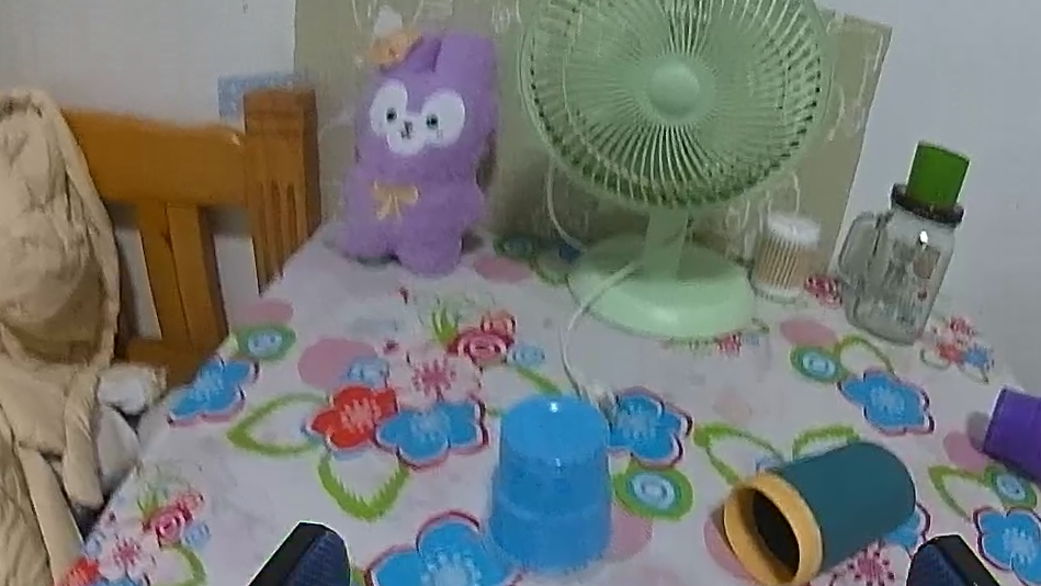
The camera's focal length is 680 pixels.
Prompt: The purple plush toy at (429, 112) is how far from the camera, in m? No need to be exact.
Response: 0.56 meters.

Prompt: Could you tell me how long the blue cup at (551, 522) is in the real world, in m? No need to be exact.
Response: 0.09 meters.

Prompt: Compare the depth of the green lid at (935, 181) and the purple cup at (1032, 434). Which is farther?
Response: The green lid.

